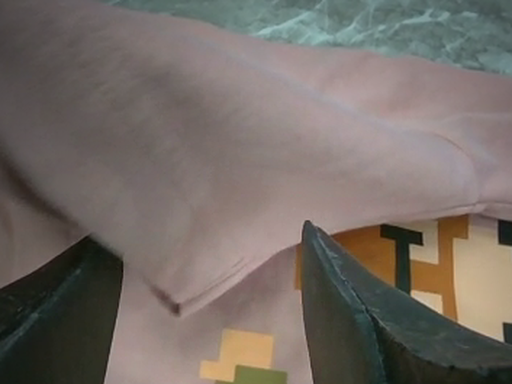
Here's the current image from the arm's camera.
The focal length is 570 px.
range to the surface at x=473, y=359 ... 6.8cm.
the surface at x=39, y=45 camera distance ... 7.7cm.
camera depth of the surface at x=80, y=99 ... 8.7cm.
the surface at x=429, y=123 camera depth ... 26.6cm.
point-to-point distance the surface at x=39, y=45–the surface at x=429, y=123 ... 21.9cm.
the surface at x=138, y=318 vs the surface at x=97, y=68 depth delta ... 14.6cm.
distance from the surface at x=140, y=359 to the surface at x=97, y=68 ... 16.6cm.
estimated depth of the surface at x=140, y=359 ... 22.9cm.
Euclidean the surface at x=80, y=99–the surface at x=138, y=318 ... 16.2cm.
